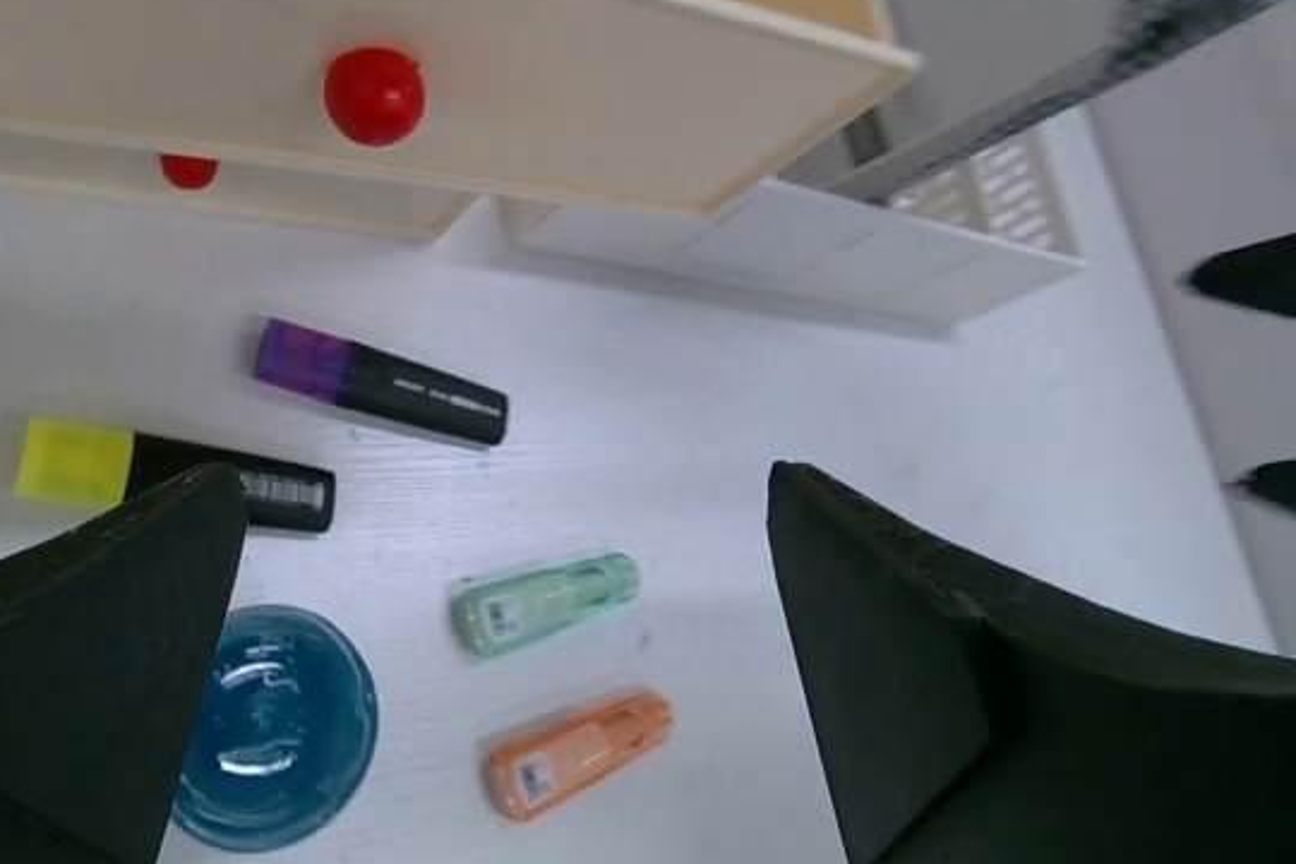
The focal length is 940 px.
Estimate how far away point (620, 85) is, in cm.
19.5
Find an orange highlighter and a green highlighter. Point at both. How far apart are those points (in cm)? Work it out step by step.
Orange highlighter: at (541, 769), depth ≈ 35.0 cm
Green highlighter: at (510, 613), depth ≈ 36.4 cm
Offset in the image plane ≈ 5.6 cm
Depth offset = 36.4 - 35.0 = 1.4 cm
Total distance = sqrt(offset in the image plane^2 + depth offset^2) = sqrt(5.6^2 + 1.4^2) = 5.8 cm
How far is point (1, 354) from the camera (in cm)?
31.5
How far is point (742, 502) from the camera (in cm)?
46.1
